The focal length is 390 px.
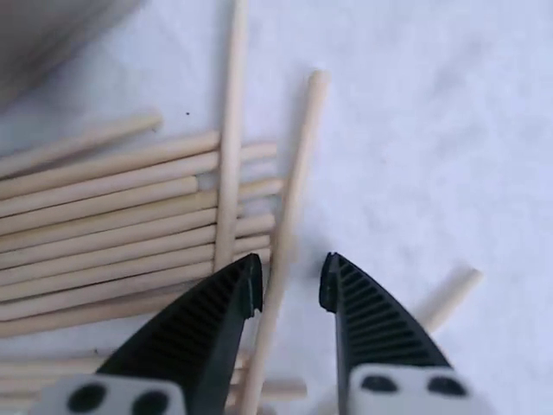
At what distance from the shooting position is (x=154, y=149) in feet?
0.381

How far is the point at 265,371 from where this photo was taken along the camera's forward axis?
139 mm

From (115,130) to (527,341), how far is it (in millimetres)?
147

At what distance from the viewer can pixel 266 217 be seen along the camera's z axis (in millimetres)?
123

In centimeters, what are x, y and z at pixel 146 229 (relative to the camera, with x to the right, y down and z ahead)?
(-3.9, 0.9, 12.1)

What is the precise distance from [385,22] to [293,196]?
0.054m

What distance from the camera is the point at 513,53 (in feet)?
0.342

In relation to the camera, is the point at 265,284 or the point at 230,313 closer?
the point at 230,313

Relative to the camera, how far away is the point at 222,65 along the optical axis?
113mm

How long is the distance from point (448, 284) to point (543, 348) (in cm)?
4.0

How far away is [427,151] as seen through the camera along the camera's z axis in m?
0.114

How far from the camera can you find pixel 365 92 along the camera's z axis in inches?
4.35

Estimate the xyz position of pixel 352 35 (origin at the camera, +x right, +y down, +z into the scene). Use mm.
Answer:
(22, -45, 107)

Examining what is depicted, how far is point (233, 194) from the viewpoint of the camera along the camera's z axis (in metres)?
0.120

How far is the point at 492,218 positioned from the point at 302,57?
0.239 feet

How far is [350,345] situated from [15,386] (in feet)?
0.458

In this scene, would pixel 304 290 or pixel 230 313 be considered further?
pixel 304 290

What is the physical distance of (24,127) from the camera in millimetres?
124

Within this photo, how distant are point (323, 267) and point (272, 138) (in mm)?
43

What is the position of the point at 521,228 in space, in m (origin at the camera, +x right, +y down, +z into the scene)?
(0.074, 0.008, 0.117)

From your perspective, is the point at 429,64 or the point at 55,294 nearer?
the point at 429,64
